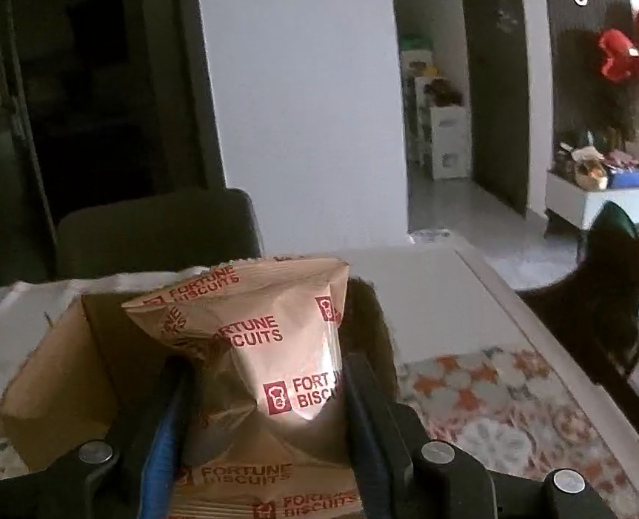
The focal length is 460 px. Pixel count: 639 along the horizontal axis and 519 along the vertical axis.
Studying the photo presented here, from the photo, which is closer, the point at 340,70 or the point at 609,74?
the point at 340,70

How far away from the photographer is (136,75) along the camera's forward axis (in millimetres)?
1453

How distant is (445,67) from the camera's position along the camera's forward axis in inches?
141.74

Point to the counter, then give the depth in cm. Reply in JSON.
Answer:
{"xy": [517, 325], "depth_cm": 51.4}

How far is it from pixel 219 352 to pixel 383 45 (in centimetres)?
142.7

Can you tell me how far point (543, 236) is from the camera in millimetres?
2502

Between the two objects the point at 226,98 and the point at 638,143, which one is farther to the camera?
the point at 638,143

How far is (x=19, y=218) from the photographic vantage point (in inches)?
60.31

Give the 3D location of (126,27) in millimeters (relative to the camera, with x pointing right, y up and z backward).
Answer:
(-671, 836, -1376)

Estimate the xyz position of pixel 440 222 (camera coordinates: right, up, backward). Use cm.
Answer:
(77.5, 23.0, -284.9)

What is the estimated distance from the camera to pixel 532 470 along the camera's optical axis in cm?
32.3

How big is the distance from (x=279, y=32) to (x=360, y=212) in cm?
65.0

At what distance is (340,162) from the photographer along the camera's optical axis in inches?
57.70

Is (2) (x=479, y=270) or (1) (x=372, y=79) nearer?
(2) (x=479, y=270)

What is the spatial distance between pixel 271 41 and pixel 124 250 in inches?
34.19

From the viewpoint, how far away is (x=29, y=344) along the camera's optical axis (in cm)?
53.8

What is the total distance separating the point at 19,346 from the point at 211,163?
38.89 inches

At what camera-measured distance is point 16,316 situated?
616 mm
